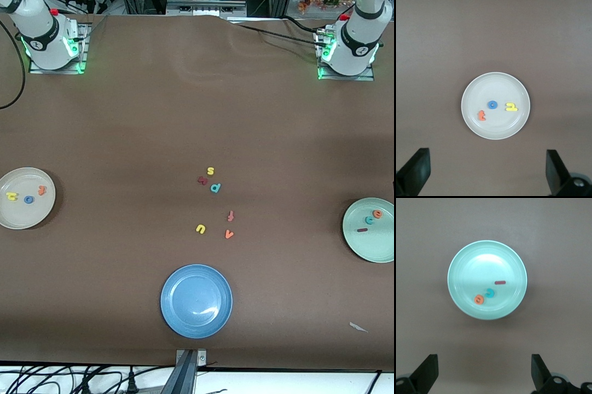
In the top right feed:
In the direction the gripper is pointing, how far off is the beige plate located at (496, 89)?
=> 42.1 centimeters
